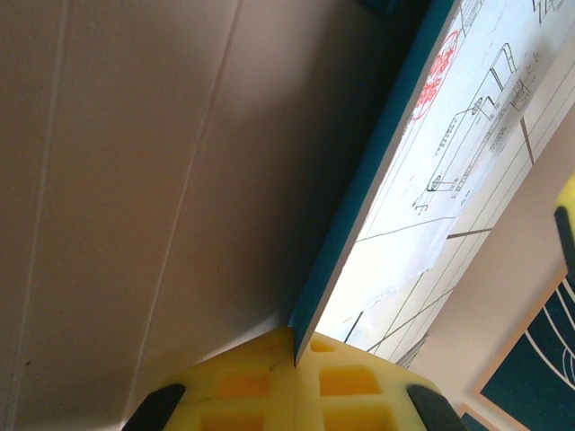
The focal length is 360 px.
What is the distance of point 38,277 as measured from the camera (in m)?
0.050

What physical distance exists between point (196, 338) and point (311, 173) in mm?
49

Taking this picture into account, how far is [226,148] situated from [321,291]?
0.043m

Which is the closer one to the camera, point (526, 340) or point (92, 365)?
point (92, 365)

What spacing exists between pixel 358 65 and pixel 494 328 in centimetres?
62.9

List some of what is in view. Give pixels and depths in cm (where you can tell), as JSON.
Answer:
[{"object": "teal-blue sheet", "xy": [377, 171], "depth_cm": 8.3}, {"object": "red stamp", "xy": [437, 73]}]

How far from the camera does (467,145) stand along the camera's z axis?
6.94 inches

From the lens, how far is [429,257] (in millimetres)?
255

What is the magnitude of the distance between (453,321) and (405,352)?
0.171 metres

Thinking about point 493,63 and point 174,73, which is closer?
point 174,73

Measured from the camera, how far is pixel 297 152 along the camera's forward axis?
7.8 centimetres

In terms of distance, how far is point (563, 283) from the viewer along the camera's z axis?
52.0 cm

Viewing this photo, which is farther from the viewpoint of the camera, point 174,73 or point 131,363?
point 131,363

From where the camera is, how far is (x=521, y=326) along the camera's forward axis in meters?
0.553

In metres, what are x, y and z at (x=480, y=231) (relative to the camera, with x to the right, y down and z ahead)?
(0.227, 0.016, 0.411)

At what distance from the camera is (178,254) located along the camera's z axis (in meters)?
0.068

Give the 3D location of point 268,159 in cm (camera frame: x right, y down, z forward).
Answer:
(-0.4, -1.2, 7.3)

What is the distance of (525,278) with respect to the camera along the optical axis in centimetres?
54.7
